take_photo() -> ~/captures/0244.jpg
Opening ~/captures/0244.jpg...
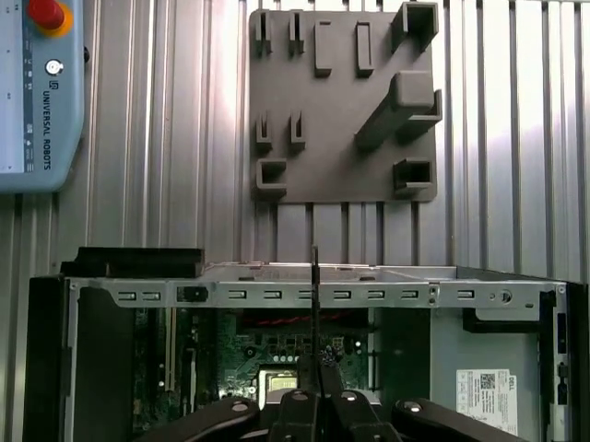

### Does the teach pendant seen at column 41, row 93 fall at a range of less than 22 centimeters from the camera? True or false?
false

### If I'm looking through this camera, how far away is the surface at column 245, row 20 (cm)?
~41.1 centimeters

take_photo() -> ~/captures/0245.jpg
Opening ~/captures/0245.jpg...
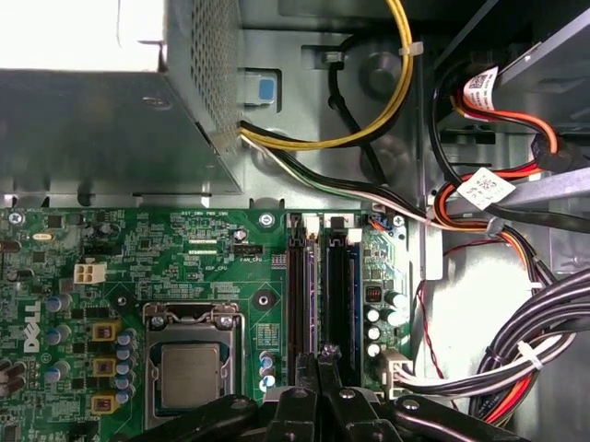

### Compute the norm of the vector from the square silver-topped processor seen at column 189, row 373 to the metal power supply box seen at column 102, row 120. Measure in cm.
~14.6 centimeters

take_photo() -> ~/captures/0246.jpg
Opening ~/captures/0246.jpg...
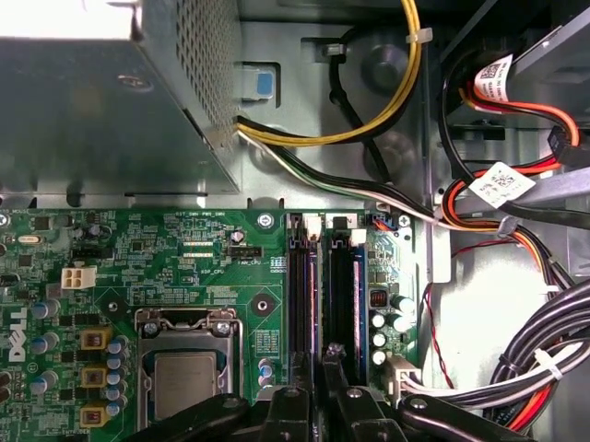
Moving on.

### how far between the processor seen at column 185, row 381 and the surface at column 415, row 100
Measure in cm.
~19.4 centimeters

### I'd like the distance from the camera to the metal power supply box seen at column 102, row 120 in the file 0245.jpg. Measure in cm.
~8.2 centimeters

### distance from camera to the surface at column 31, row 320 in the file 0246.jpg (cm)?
~18.1 centimeters

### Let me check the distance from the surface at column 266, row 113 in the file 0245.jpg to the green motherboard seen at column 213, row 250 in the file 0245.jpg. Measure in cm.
~8.5 centimeters

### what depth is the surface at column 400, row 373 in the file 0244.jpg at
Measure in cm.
~30.9 centimeters

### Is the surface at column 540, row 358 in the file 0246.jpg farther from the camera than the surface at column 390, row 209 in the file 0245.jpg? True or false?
false

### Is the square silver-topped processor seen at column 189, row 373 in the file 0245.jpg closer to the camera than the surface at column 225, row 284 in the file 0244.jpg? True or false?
true

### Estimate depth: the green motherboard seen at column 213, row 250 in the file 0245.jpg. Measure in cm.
~19.8 centimeters

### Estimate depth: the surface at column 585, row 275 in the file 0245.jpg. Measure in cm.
~14.5 centimeters

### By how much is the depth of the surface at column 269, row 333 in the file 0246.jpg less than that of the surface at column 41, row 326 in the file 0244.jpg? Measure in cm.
3.6 centimeters

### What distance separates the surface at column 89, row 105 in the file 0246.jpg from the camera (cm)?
~7.1 centimeters

